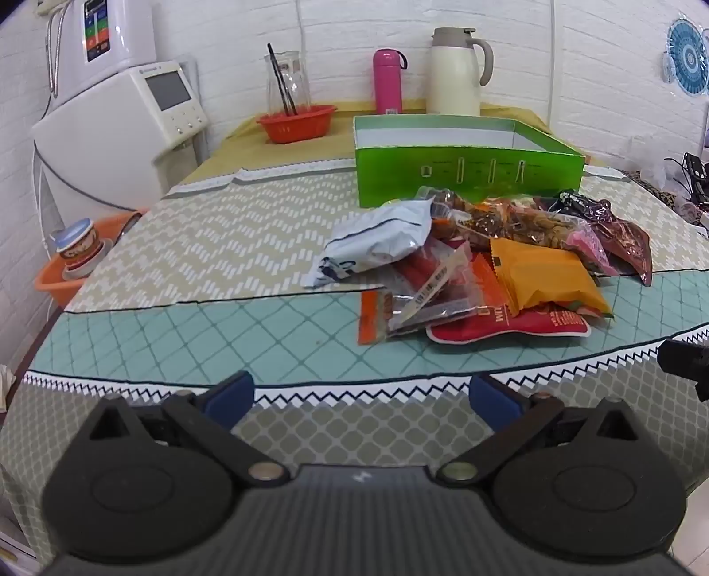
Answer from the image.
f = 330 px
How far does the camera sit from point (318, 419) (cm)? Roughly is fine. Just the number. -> 17
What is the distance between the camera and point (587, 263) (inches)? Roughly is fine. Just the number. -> 9
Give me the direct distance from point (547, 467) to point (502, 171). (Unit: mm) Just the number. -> 340
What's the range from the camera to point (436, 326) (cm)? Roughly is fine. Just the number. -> 20
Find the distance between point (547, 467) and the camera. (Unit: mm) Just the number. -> 53
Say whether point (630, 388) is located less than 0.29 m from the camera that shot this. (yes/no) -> yes
